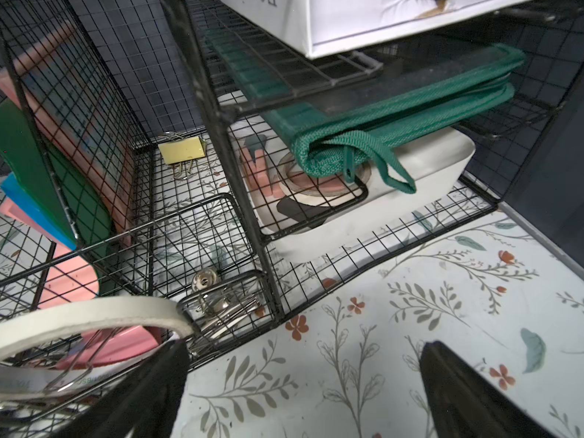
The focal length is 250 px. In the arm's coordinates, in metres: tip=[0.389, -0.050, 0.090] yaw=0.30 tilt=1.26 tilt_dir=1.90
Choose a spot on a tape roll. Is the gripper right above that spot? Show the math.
Tape roll: at (59, 331)
Going straight down, the gripper lands at: (319, 402)
Offset right in the image ~ -0.098 m
Offset up in the image ~ 0.005 m
Image right, in the arm's axes = (cos(yaw), sin(yaw)) = (cos(0.30), sin(0.30)) = (0.955, 0.296)
Image up, in the arm's axes = (-sin(yaw), cos(yaw)) = (-0.296, 0.955)
Move = offset right * image right + offset up * image up = -0.098 * (0.955, 0.296) + 0.005 * (-0.296, 0.955) = (-0.095, -0.024) m
Goal = tip + move = (0.389, -0.050) + (-0.095, -0.024) = (0.294, -0.074) m
Distance to move = sqrt((-0.095)**2 + (-0.024)**2) = 0.098 m
Lined up (within 0.02 m)? 0.098 >= 0.02, so no
